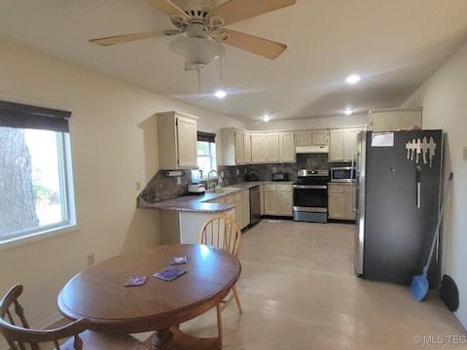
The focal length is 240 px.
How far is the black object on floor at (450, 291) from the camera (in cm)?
227.6
